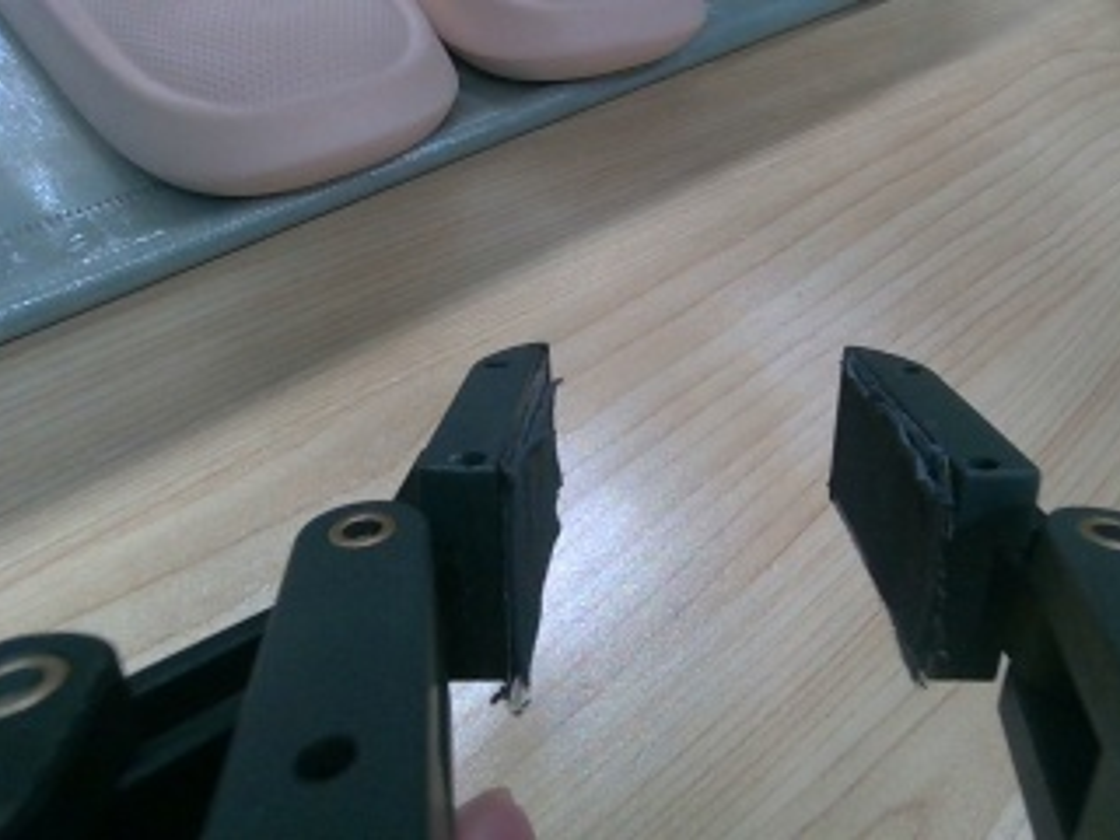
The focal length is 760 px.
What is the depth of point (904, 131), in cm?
27.1
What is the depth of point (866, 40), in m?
0.299
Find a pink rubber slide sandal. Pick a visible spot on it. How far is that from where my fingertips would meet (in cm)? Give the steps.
Where the fingertips would meet: at (681, 387), depth ≈ 10.8 cm
Pink rubber slide sandal: at (253, 96), depth ≈ 17.4 cm
Ahead = object depth - fingertip depth = 17.4 - 10.8 = 6.6 cm
Right of the fingertips ≈ -9.5 cm
Down from the fingertips ≈ -7.0 cm
Straight-line distance = sqrt(ahead^2 + right^2 + down^2) = sqrt(6.6^2 + (-9.5)^2 + (-7.0)^2) = 13.5 cm
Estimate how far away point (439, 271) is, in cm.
20.1
